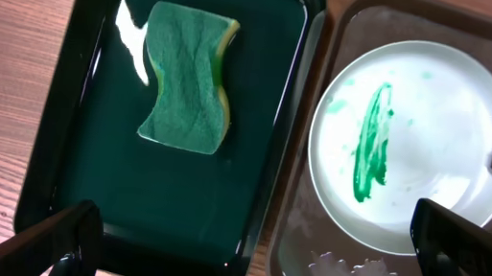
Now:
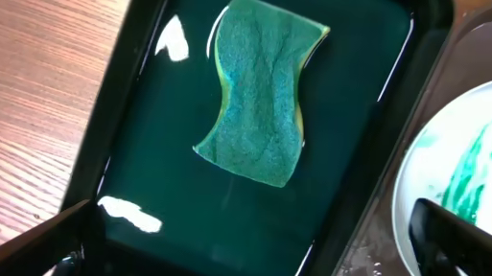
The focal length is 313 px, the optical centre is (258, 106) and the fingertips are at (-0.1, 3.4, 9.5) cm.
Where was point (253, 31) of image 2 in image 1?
[174, 28]
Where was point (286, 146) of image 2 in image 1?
[211, 118]
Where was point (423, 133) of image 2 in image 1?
[329, 101]
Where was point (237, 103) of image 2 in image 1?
[168, 87]
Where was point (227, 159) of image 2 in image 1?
[164, 135]
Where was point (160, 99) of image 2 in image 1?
[108, 94]
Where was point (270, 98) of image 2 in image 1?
[195, 81]
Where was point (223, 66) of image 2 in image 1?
[153, 58]
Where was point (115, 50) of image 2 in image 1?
[60, 57]
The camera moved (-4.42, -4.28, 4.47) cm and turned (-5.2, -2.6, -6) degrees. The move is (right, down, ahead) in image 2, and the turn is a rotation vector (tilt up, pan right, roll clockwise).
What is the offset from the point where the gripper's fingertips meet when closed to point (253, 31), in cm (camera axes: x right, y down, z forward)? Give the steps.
In image 1: (174, 28)
Lens distortion: small
Corrected for the turn = (174, 28) rotated by (5.2, 2.6, 6) degrees = (197, -10)
Disparity in x = 197 - 253 = -56 px
Pixels from centre = 197 - 258 = -61 px
Depth = (focal length * move right - pixels from centre * move ahead) / disparity = (313 * (-4.42) - (-61) * 4.47) / (-56) = (-1383.46 - (-272.67)) / (-56) = -1110.79 / (-56) = 19.8 cm
Right of the camera = (x - centre x) * depth / focal length = (253 - 258) * 19.8 / 313 = -0.3 cm
Down from the camera = (y - centre y) * depth / focal length = (31 - 106) * 19.8 / 313 = -4.7 cm
From the fingertips = (right, down, depth) - fingertips = (-0.3, -4.7, 19.8) - (-0.1, 3.4, 9.5) = (-0.2, -8.1, 10.3) cm
Between the fingers? no
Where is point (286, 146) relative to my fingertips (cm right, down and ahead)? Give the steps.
In image 1: (211, 118)
Lens distortion: small
Corrected for the turn = (211, 118) rotated by (5.2, 2.6, 6) degrees = (226, 85)
Disparity in y = 85 - 146 = -61 px
Pixels from centre = 85 - 106 = -21 px
Depth = (focal length * move down - pixels from centre * move ahead) / disparity = (313 * (-4.28) - (-21) * 4.47) / (-61) = (-1339.64 - (-93.87)) / (-61) = -1245.77 / (-61) = 20.4 cm
Right of the camera = (x - centre x) * depth / focal length = (286 - 258) * 20.4 / 313 = 1.8 cm
Down from the camera = (y - centre y) * depth / focal length = (146 - 106) * 20.4 / 313 = 2.6 cm
From the fingertips = (right, down, depth) - fingertips = (1.8, 2.6, 20.4) - (-0.1, 3.4, 9.5) = (1.9, -0.8, 10.9) cm
Between the fingers? no
